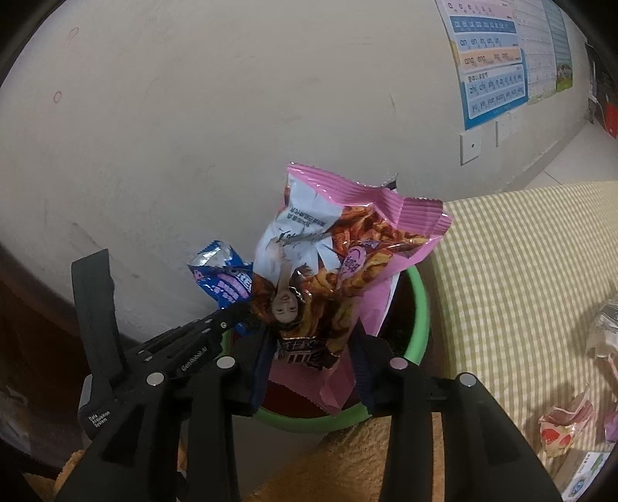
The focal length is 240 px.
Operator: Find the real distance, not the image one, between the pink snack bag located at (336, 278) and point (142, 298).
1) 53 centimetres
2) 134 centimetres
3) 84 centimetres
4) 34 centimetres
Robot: 1
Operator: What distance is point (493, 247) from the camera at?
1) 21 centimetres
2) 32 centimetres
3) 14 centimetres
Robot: 1
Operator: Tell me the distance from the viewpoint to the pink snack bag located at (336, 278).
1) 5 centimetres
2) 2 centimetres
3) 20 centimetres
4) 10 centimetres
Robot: 4
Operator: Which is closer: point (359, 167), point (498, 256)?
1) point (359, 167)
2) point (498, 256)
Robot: 2
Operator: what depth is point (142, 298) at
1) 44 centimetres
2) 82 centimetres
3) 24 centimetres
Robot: 1
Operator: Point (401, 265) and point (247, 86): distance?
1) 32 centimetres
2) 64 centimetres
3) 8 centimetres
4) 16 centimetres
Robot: 1
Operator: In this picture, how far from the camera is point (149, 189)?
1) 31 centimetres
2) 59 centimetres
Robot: 1
